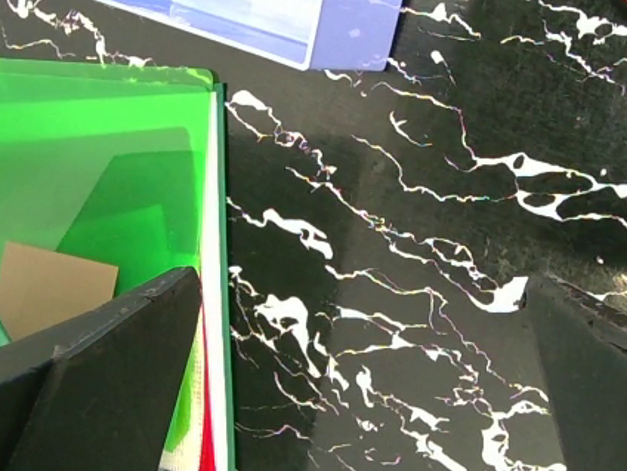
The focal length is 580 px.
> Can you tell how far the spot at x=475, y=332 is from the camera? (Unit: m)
0.286 meters
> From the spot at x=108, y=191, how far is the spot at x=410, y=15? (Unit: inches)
9.9 inches
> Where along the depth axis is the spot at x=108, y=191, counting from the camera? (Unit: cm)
42.2 centimeters
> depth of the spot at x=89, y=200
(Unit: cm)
43.3 centimeters
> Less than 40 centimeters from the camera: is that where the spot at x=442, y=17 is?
Yes
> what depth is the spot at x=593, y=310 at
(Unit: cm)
11.0 centimeters
